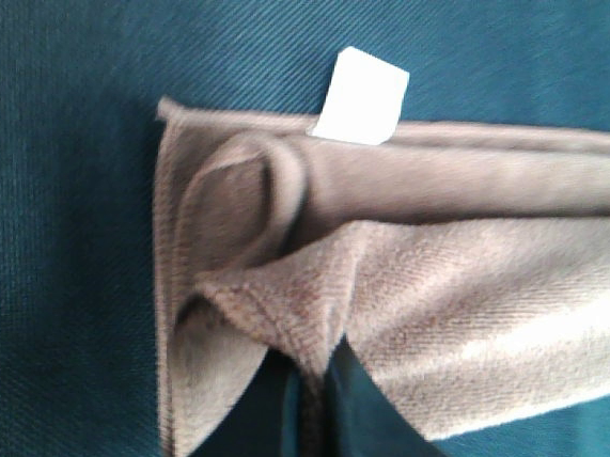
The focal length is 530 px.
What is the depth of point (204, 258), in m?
0.154
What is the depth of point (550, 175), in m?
0.216
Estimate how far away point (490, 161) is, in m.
0.203
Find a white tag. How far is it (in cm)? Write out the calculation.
Location: (359, 96)
Edges: (347, 141), (379, 59)
Size in pixels = sqrt((379 - 347)^2 + (141 - 59)^2) = 88 px
Real size: about 3.2 cm
Distance = focal length * real size / size in pixels = 530 * 3.2 / 88 = 19.3 cm
